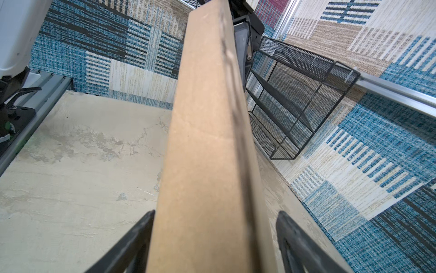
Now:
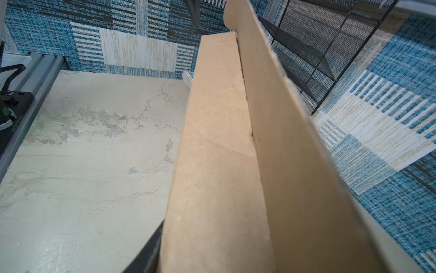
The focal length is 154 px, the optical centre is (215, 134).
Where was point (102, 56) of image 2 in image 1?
[108, 82]
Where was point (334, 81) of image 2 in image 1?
[312, 132]
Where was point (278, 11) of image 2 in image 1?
[268, 67]
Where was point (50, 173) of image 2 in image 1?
[38, 192]
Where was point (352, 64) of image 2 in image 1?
[327, 120]
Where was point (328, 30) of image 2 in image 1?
[308, 90]
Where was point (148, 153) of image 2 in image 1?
[139, 180]
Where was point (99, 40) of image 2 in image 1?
[108, 69]
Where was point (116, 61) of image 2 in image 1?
[120, 87]
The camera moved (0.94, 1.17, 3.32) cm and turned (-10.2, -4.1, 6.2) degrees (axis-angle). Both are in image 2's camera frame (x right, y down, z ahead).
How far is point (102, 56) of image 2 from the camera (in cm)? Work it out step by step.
Same point in image 1: (108, 82)
Lens distortion: small, but non-square pixels can throw off triangulation
Depth ≈ 54.0 cm
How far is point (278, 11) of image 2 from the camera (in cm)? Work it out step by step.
Same point in image 1: (268, 67)
Lens distortion: small, but non-square pixels can throw off triangulation
Depth ≈ 61.3 cm
